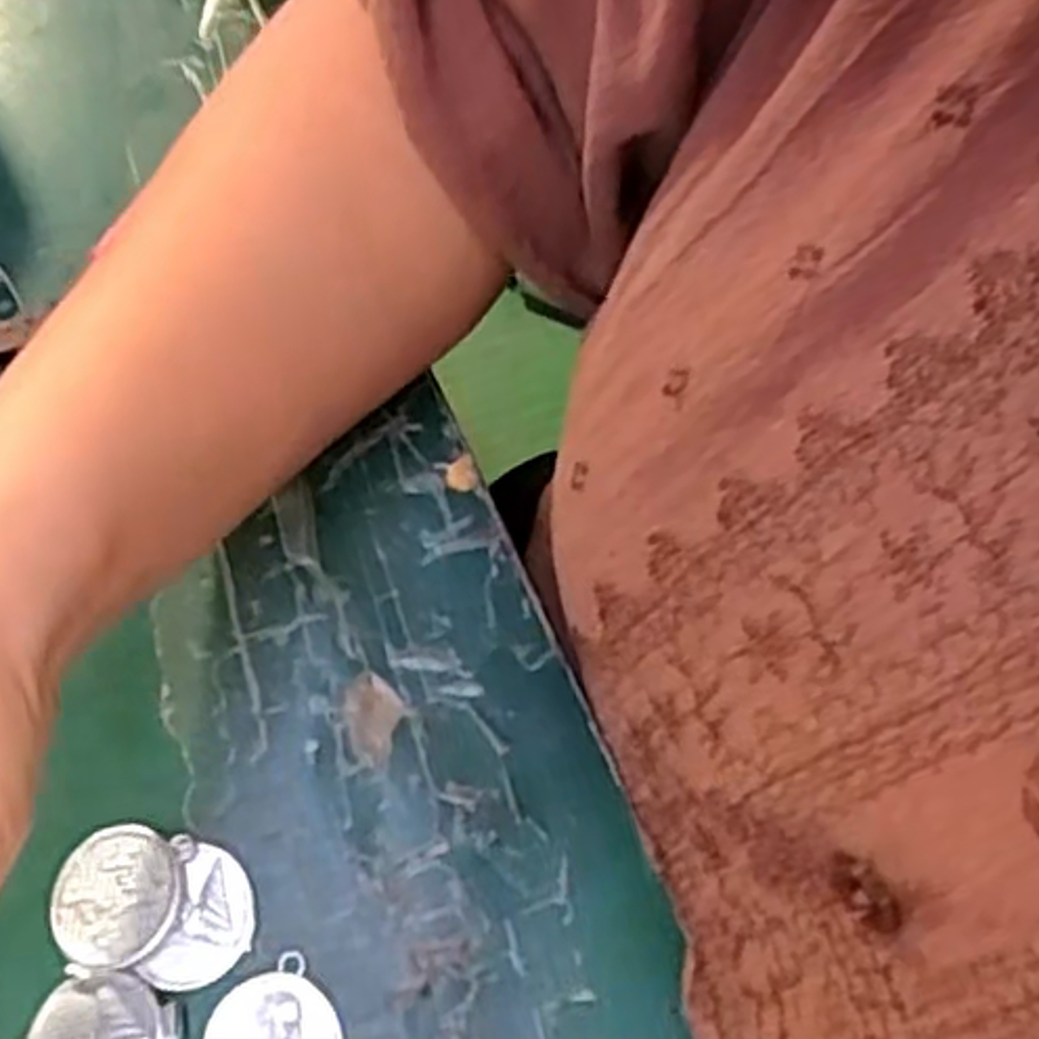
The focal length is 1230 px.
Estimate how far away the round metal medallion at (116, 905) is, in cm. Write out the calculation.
Opposite edges: (116, 824), (116, 971)
True size: about 3.2 cm
Apparent size = 971 - 824 = 147 px
Depth = focal length * true size / apparent size = 1230 * 3.2 / 147 = 26.8 cm
